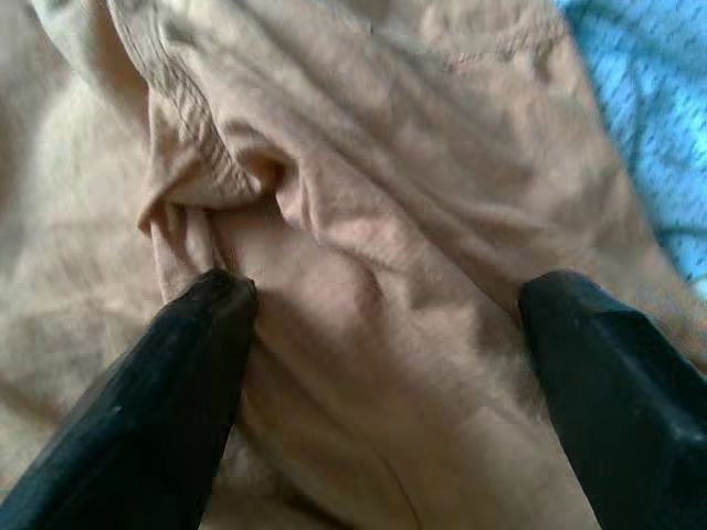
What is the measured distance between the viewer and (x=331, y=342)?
0.094 meters

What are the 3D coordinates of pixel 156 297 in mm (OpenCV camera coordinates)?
(-48, 9, 107)

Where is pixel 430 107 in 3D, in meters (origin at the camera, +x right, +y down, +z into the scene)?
(0.019, -0.039, 0.113)

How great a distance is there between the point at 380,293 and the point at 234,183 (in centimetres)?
3.9

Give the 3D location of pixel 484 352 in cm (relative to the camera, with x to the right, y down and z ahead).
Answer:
(2.7, 1.9, 9.1)

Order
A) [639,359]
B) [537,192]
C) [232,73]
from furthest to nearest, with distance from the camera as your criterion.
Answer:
[537,192], [232,73], [639,359]

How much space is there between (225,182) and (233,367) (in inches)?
1.53

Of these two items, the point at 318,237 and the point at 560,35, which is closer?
the point at 318,237

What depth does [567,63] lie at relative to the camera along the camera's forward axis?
128mm

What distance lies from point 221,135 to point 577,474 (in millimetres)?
96

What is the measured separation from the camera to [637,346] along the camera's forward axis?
0.074 metres

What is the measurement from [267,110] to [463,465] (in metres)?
0.086

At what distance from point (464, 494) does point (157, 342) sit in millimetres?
69

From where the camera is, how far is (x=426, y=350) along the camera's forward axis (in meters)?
0.099

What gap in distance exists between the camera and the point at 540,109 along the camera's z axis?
0.352 ft

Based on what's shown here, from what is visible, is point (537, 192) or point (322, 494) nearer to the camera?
point (322, 494)

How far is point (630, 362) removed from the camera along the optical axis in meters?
0.072

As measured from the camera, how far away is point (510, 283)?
9.1cm

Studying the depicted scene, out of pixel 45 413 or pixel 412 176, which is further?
pixel 412 176

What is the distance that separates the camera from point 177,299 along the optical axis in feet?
0.314

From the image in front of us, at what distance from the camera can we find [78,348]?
9.6 cm

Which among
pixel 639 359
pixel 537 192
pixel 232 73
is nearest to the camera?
pixel 639 359

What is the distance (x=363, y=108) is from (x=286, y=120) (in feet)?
0.070
